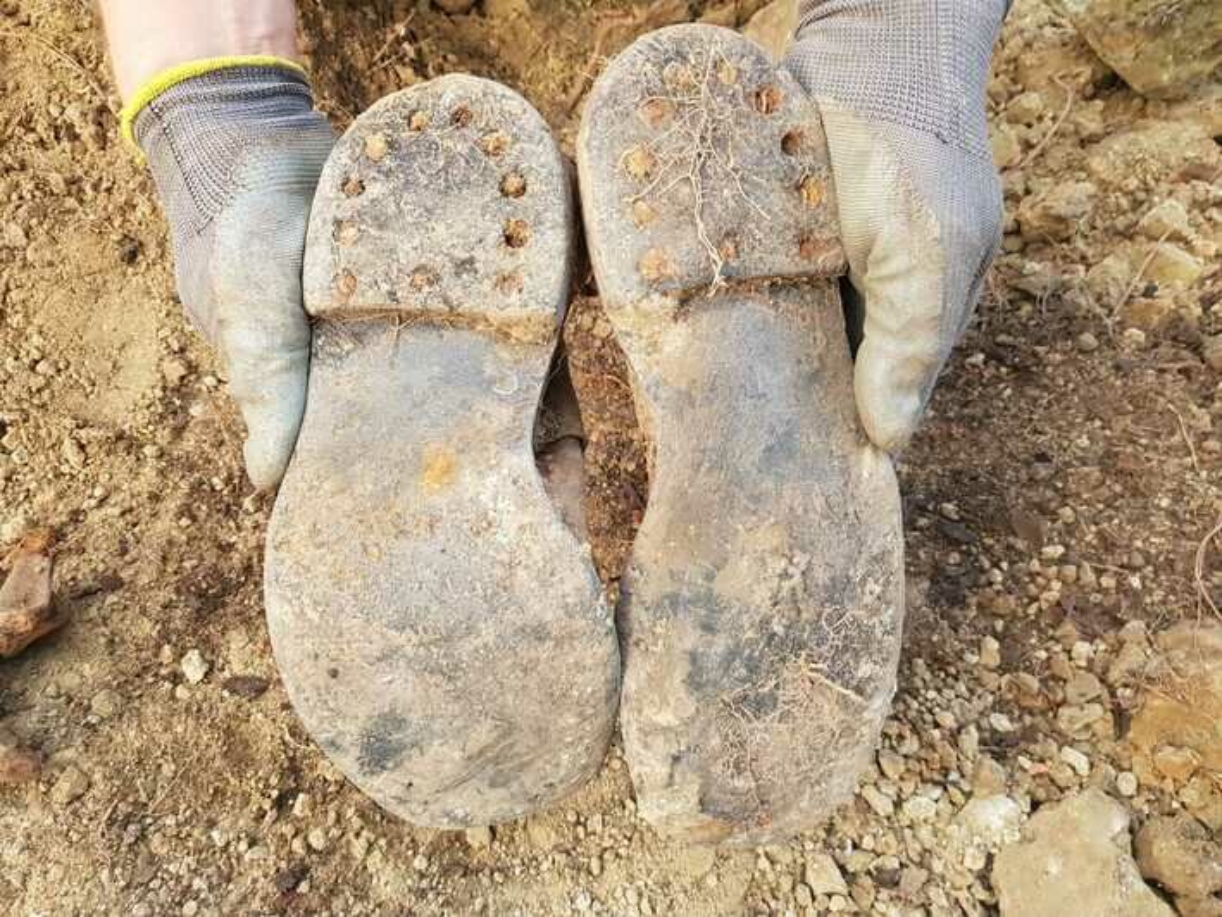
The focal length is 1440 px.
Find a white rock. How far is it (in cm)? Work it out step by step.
Location: (1074, 864)
Edges: (993, 862), (1136, 866)
Span in pixels = √((1136 - 993)² + (866 - 862)²) = 143 px
True span ≈ 5.6 cm
Depth = focal length × true span / span in pixels = 1440 × 5.6 / 143 = 56.4 cm
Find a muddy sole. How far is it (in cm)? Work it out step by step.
Location: (736, 447)
Edges: (695, 26), (778, 840)
Span in pixels = √((778 - 695)² + (840 - 26)²) = 818 px
True span ≈ 28.8 cm
Depth = focal length × true span / span in pixels = 1440 × 28.8 / 818 = 50.7 cm
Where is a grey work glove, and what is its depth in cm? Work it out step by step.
Location: (242, 231)
Edges: (224, 69), (273, 486)
Span in pixels = √((273 - 224)² + (486 - 69)²) = 420 px
True span ≈ 15.5 cm
Depth = focal length × true span / span in pixels = 1440 × 15.5 / 420 = 53.1 cm
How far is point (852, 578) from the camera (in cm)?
51.0
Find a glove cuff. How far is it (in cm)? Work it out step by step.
Location: (193, 73)
Edges: (119, 112), (295, 61)
Span in pixels = √((295 - 119)² + (112 - 61)²) = 183 px
True span ≈ 7.0 cm
Depth = focal length × true span / span in pixels = 1440 × 7.0 / 183 = 55.1 cm
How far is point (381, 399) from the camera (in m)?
0.50
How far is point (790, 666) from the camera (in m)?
0.50
